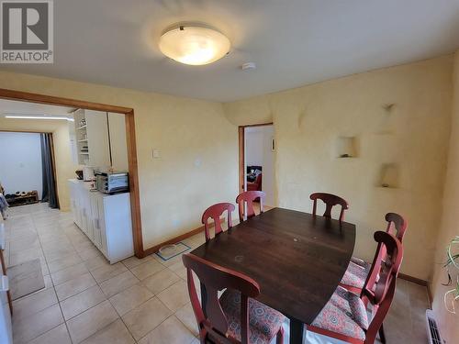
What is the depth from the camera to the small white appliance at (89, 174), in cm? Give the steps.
Edge pixels: (88, 165), (88, 181)
Physical size across the line of sight ≈ 27.7 cm
Apparent size = 181 - 165 = 16 px
Focal length ≈ 190 px
Distance = focal length * physical size / apparent size = 190 * 27.7 / 16 = 328.9 cm
